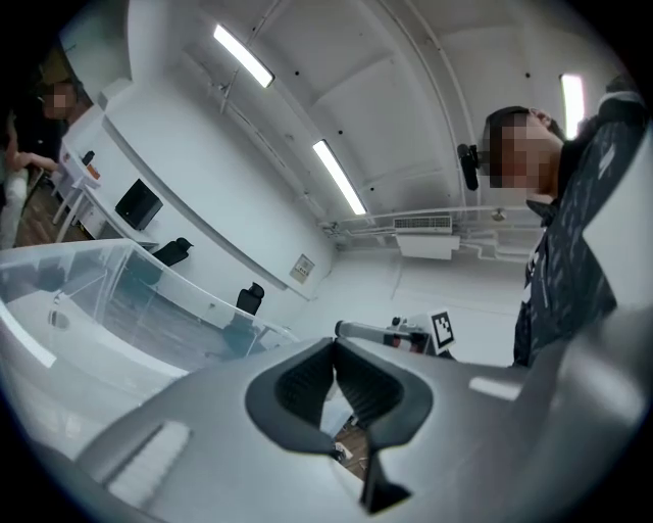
Query: quick q: pixel (391, 214) farther from cam than pixel (439, 314)? Write 1 for yes and 0 for no.
Result: 1
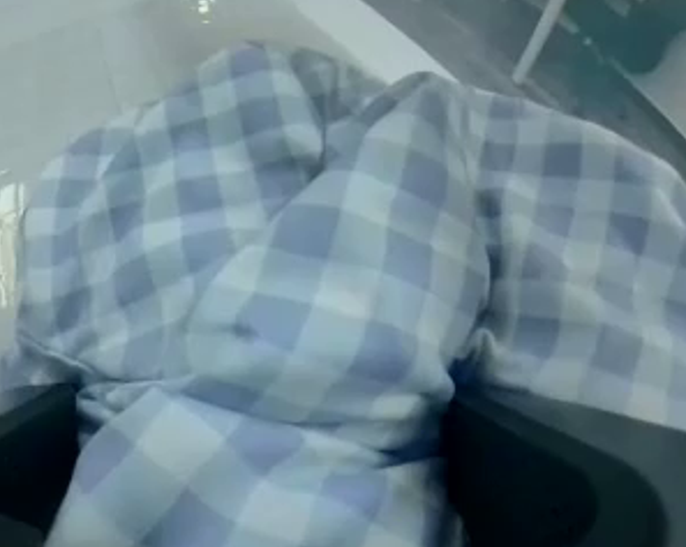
Query: quick q: pixel (93, 91) farther from cam than pixel (296, 42)? Write 1 for yes and 0 for no.
Result: 0
